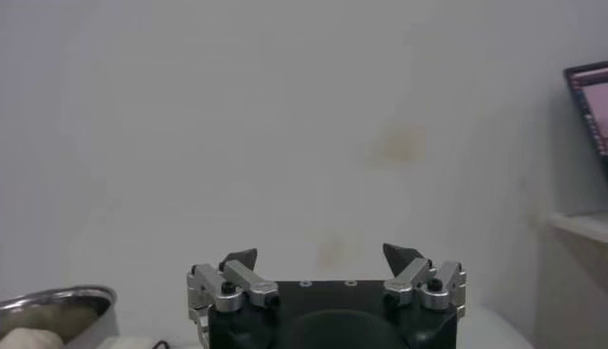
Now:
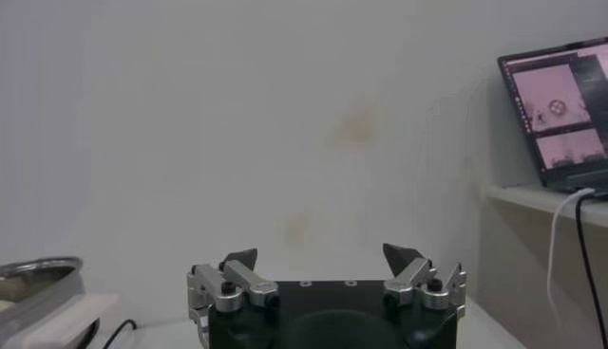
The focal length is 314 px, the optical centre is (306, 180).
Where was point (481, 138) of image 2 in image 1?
[541, 160]
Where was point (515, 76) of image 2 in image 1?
[586, 90]
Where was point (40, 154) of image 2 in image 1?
[82, 173]
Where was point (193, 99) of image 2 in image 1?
[228, 118]
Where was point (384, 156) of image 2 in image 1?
[429, 179]
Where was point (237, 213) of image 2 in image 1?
[271, 237]
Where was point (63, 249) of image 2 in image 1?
[100, 267]
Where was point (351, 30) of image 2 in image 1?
[395, 44]
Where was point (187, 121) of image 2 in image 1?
[222, 141]
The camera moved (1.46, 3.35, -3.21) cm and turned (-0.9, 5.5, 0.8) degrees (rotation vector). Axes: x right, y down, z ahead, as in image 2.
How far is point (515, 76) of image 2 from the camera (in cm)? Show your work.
Same point in image 1: (586, 90)
Lens distortion: small
With the camera's turn undone = (586, 90) rotated by (0.9, -5.5, -0.8) degrees = (536, 88)
Parallax in x = 536 - 515 = 21 px
Pixels from centre = 536 - 306 = 230 px
Depth = (focal length * move right - pixels from centre * move ahead) / parallax = (314 * 1.46 - 230 * (-3.21)) / 21 = (458.44 - (-738.3)) / 21 = 1196.74 / 21 = 57.0 cm
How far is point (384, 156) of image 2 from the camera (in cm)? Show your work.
Same point in image 1: (429, 179)
Lens distortion: small
With the camera's turn undone = (429, 179) rotated by (0.9, -5.5, -0.8) degrees = (395, 173)
Parallax in y = 173 - 156 = 17 px
Pixels from centre = 173 - 180 = -7 px
Depth = (focal length * move down - pixels from centre * move ahead) / parallax = (314 * 3.35 - (-7) * (-3.21)) / 17 = (1051.9 - 22.47) / 17 = 1029.43 / 17 = 60.6 cm
